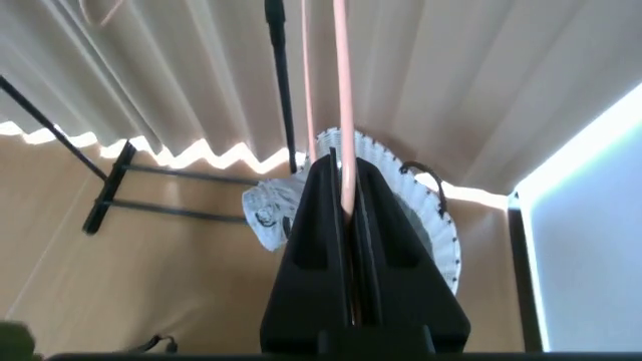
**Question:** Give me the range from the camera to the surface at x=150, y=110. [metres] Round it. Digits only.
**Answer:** 1.06

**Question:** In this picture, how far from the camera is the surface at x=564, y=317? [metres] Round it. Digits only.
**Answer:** 0.94

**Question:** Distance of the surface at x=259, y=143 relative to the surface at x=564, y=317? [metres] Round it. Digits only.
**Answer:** 1.12

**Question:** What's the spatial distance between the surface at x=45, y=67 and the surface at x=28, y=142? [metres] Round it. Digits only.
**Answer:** 0.59

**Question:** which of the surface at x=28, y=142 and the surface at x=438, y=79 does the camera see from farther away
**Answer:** surface at x=28, y=142

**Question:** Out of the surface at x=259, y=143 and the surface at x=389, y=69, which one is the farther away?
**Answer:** surface at x=259, y=143

